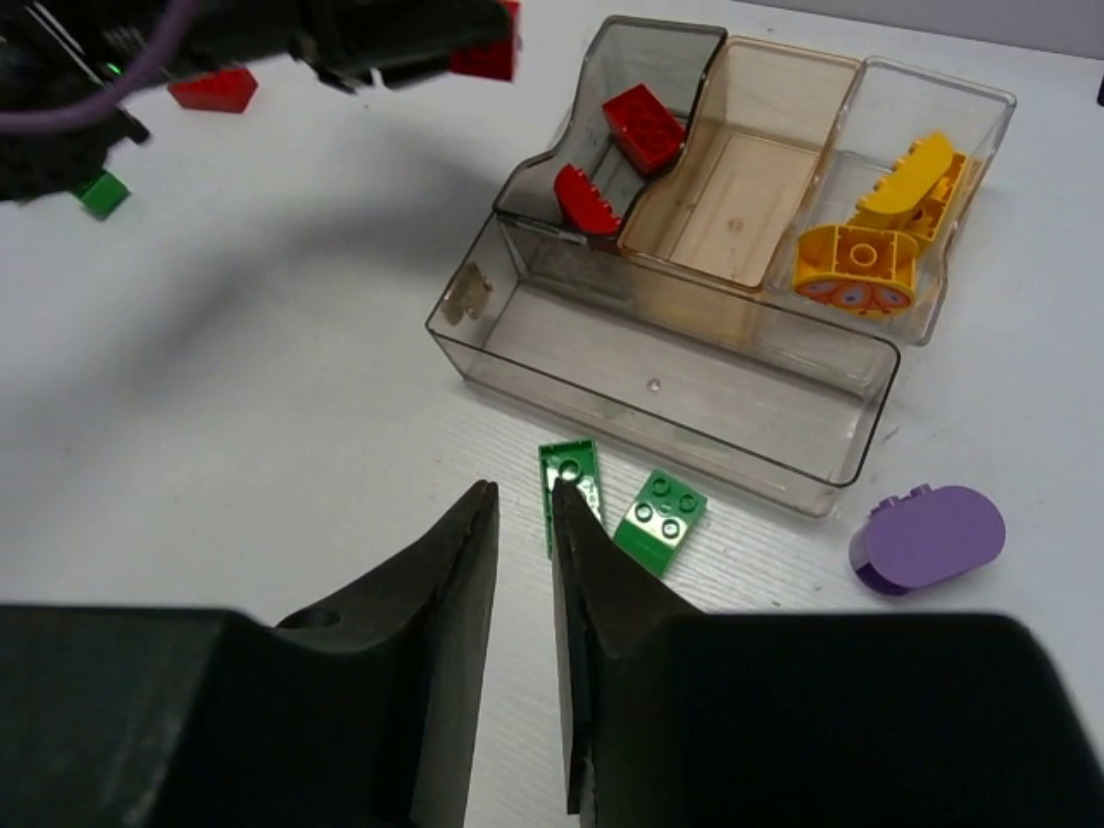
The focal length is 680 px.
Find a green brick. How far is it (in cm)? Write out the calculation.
Location: (100, 197)
Edges: (86, 209), (117, 178)
Span in pixels = sqrt((117 - 86)^2 + (209 - 178)^2) = 44 px
Physical span ≈ 3.3 cm
Depth = focal length * physical span / span in pixels = 680 * 3.3 / 44 = 51.0 cm
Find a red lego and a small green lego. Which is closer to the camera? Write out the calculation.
Red lego: pixel (649, 137), depth ≈ 42.6 cm
Small green lego: pixel (664, 513), depth ≈ 34.8 cm
Comparison: 34.8 < 42.6
Answer: small green lego
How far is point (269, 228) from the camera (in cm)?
49.4
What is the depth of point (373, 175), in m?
0.495
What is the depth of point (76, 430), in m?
0.460
